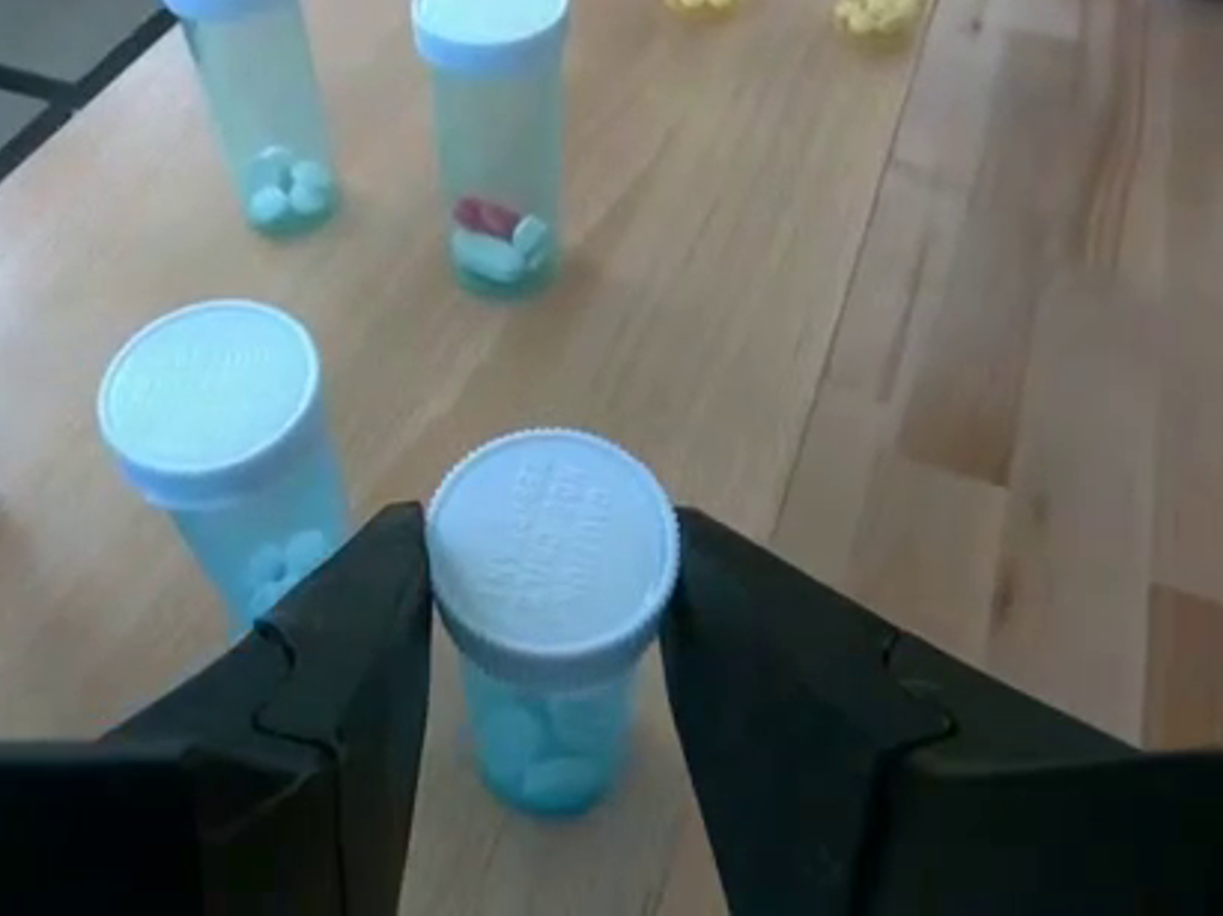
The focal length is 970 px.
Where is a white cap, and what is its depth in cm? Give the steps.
Position in the image: (547, 517)
Endpoints: (553, 431), (553, 684)
Apparent size = 684 − 431 = 253 px
Real size ≈ 2.6 cm
Distance = focal length × real size ÷ apparent size = 970 × 2.6 ÷ 253 = 10.0 cm
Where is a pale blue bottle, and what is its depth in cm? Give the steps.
Position in the image: (210, 410)
Endpoints: (156, 507), (322, 384)
Apparent size = √((322 − 156)² + (507 − 384)²) = 207 px
Real size ≈ 2.3 cm
Distance = focal length × real size ÷ apparent size = 970 × 2.3 ÷ 207 = 10.8 cm
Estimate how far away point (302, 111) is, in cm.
20.3
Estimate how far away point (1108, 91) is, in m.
0.456
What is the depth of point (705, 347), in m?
0.188
